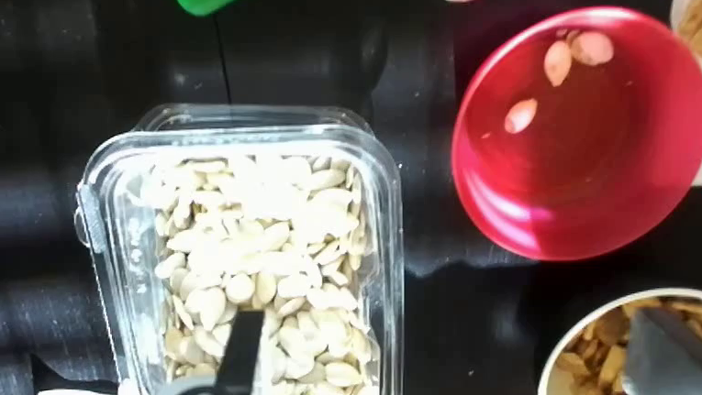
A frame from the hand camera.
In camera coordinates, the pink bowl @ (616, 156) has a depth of 368 mm.
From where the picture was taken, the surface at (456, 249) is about 394 mm away.
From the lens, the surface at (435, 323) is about 413 mm away.
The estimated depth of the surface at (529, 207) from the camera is 372 mm.
